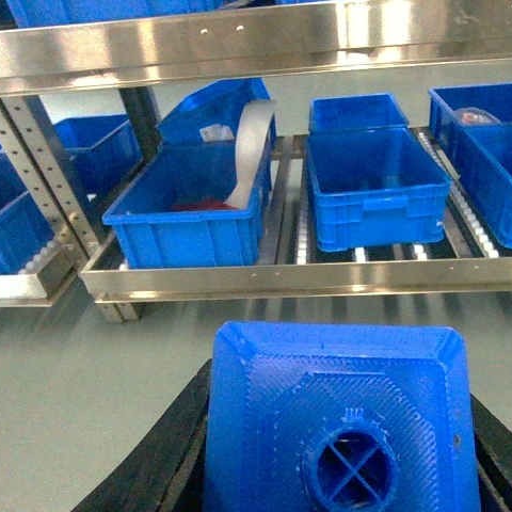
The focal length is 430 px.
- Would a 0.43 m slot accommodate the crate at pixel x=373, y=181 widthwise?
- Yes
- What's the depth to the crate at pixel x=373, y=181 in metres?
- It's 1.41 m away.
